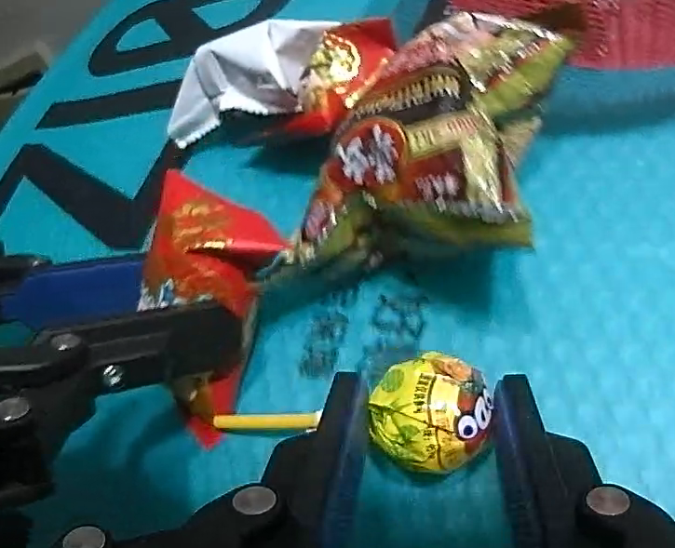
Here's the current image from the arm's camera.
**Question:** Please report the distance between the lens and the spot at (x=171, y=33). I need it in centimetres. Tell me briefly.
**Answer:** About 33.3 centimeters from the camera.

**Question:** Please report the distance between the lens and the spot at (x=419, y=342). I need it in centimetres. Tell me briefly.
**Answer:** About 15.3 centimeters from the camera.

**Question:** Please report the distance between the lens and the spot at (x=209, y=520). I need it in centimetres. Tell me briefly.
**Answer:** About 7.7 centimeters from the camera.

**Question:** Please report the distance between the lens and the spot at (x=168, y=448). I need it in centimetres. Tell me briefly.
**Answer:** About 16.8 centimeters from the camera.

**Question:** Please report the distance between the lens and the spot at (x=23, y=262). I need it in centimetres. Tell me briefly.
**Answer:** About 15.5 centimeters from the camera.

